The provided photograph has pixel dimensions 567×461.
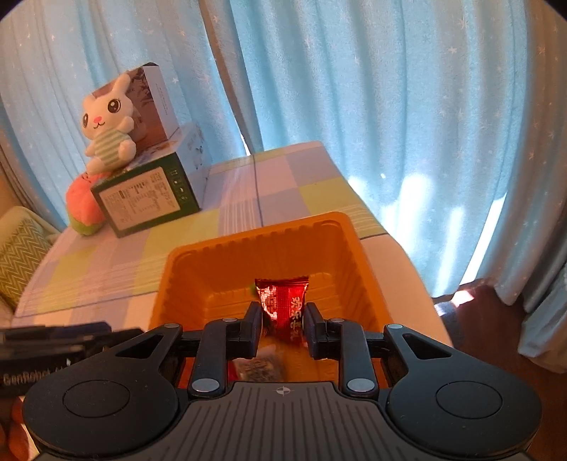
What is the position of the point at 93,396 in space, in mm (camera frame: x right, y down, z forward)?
(-45, 36, 44)

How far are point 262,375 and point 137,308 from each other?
231 millimetres

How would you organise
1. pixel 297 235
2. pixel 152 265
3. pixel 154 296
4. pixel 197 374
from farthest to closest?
pixel 152 265 > pixel 154 296 > pixel 297 235 > pixel 197 374

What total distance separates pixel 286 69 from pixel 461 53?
469 mm

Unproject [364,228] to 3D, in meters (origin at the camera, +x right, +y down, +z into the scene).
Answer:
(0.116, -0.024, 0.363)

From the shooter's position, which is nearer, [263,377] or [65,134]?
[263,377]

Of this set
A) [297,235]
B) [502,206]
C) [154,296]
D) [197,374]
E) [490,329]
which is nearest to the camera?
[197,374]

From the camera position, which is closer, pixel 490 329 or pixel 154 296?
pixel 154 296

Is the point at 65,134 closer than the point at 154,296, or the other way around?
the point at 154,296

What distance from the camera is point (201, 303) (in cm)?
31.2

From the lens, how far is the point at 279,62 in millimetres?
574

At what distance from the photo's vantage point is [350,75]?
551mm

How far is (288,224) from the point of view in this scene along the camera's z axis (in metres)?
0.30

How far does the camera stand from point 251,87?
60.3 cm

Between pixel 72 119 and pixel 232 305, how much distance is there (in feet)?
3.11

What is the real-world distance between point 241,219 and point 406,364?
0.40 meters

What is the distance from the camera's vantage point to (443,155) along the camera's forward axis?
0.63 m

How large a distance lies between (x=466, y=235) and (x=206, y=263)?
2.734 ft

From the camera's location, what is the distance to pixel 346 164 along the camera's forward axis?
723 mm

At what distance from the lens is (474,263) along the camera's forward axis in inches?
34.62

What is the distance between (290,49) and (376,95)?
0.25 metres

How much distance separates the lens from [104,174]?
451mm

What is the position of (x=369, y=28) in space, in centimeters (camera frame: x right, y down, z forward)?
(20.0, -50.0, 43.5)
